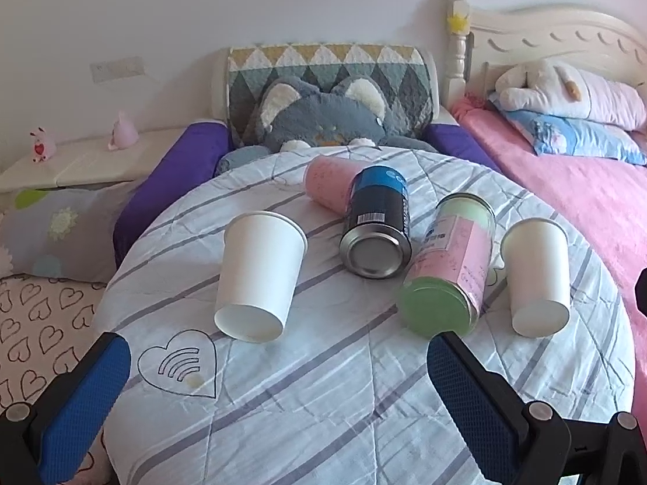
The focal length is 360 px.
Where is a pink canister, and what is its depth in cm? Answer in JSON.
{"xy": [328, 181], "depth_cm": 38.6}
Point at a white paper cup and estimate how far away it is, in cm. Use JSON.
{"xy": [266, 246], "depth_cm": 27.9}
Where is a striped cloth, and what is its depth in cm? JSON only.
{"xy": [308, 461], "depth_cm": 19.0}
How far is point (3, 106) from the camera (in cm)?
133.7
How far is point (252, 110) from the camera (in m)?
1.102
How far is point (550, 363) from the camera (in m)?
0.213
